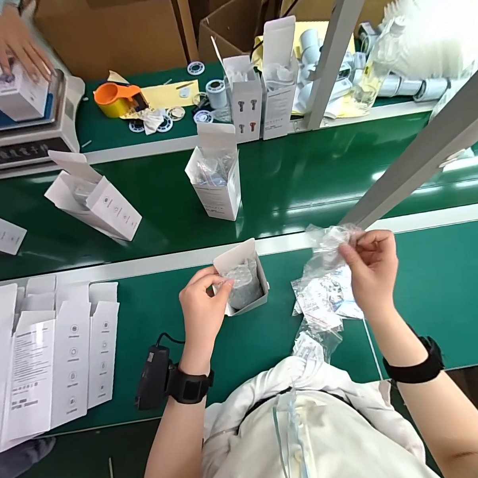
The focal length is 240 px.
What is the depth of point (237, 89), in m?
0.56
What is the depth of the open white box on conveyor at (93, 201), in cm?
50.6
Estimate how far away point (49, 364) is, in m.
0.39
